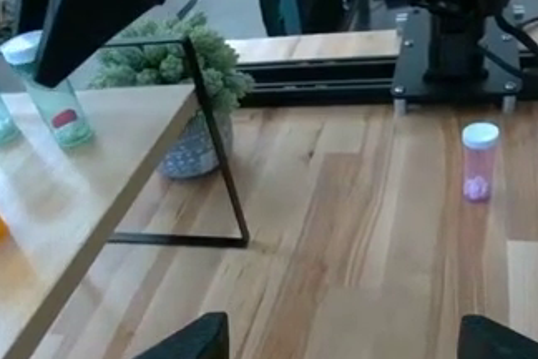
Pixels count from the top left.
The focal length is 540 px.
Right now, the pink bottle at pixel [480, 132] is 34.4 centimetres from the gripper tips.
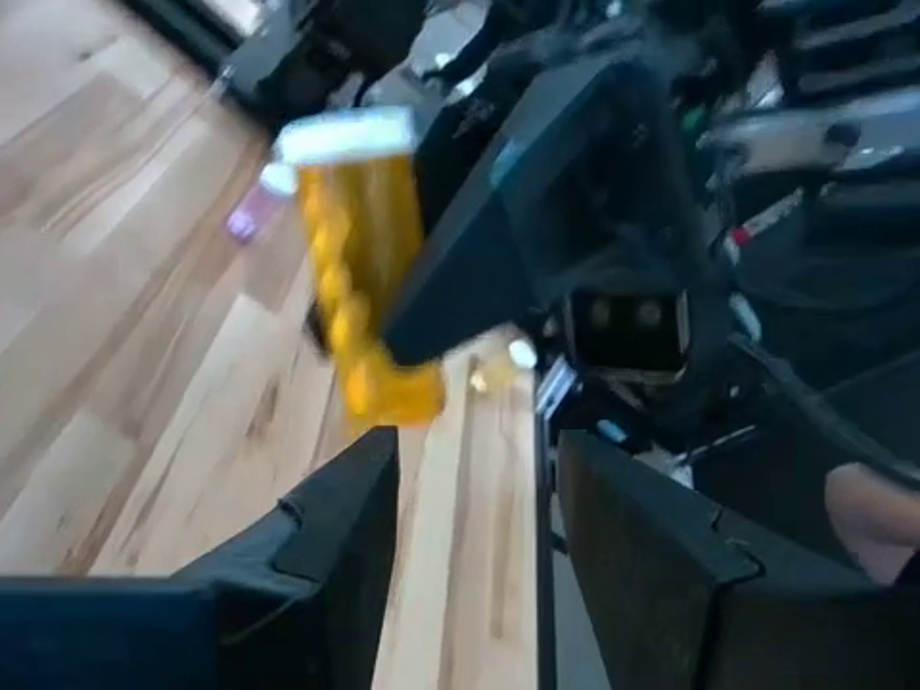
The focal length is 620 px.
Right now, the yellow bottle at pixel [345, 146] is 6.6 centimetres from the gripper tips.
